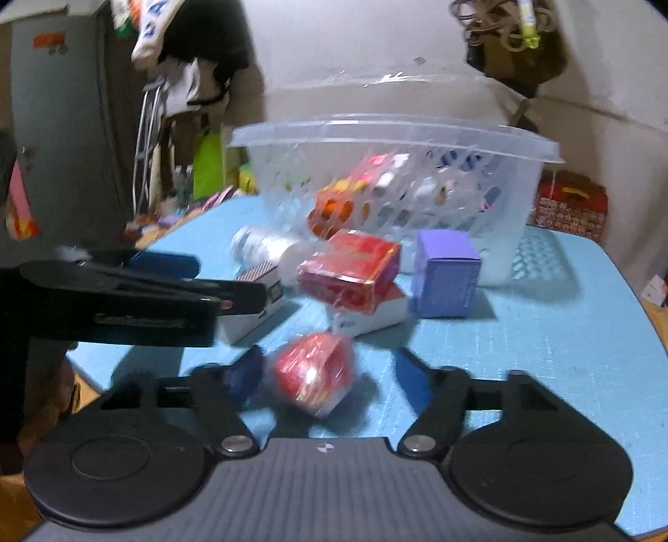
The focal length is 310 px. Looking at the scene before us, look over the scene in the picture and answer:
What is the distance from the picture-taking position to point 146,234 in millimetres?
1005

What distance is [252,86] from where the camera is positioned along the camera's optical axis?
1.061 meters

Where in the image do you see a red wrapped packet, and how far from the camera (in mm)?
[313,371], 118 mm

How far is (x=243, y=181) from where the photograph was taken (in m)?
1.124

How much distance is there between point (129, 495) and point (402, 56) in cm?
110.8

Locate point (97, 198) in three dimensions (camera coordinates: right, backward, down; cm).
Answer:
(-176.3, -179.7, -61.1)

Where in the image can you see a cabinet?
(63, 125)

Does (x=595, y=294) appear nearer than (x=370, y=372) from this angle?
No

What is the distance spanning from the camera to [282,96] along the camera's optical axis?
1038 mm

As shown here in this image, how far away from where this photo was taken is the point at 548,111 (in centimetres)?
67.3

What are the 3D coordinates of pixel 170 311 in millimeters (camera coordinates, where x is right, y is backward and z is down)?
(-59, -103, 12)

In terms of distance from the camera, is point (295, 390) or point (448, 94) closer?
point (295, 390)

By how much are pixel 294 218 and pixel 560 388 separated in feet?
0.834

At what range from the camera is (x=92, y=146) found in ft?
5.366

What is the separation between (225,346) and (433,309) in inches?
5.70

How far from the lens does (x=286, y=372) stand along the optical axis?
0.395 feet

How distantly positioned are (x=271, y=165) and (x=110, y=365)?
21.0 cm

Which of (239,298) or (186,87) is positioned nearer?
(239,298)

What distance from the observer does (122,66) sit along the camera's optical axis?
1.430 metres
